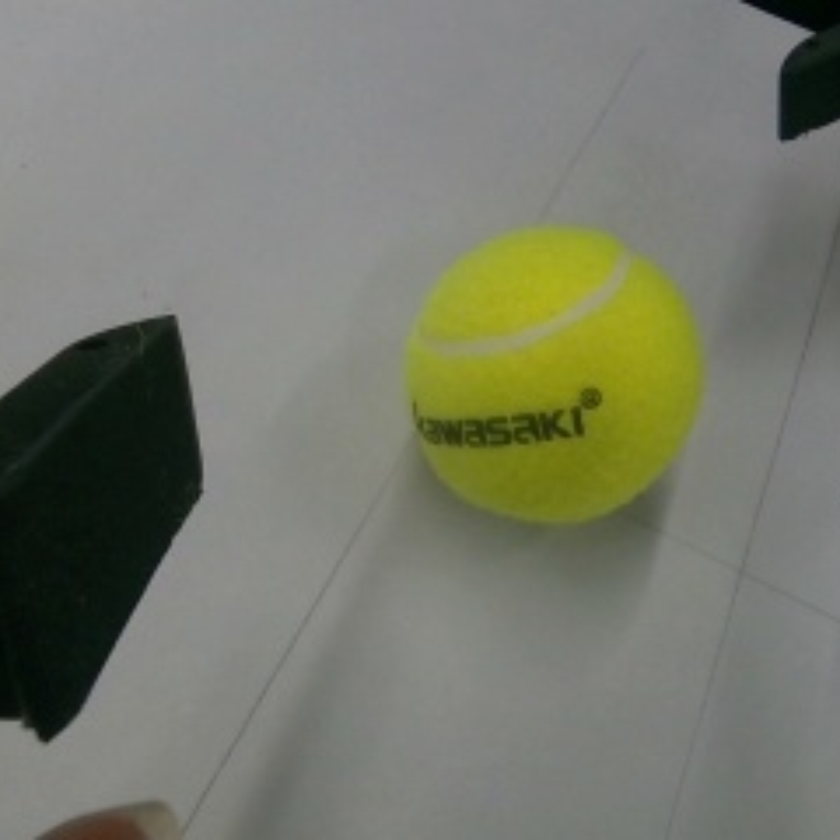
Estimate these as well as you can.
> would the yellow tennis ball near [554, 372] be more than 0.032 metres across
Yes.
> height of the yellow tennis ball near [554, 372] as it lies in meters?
0.065 metres.
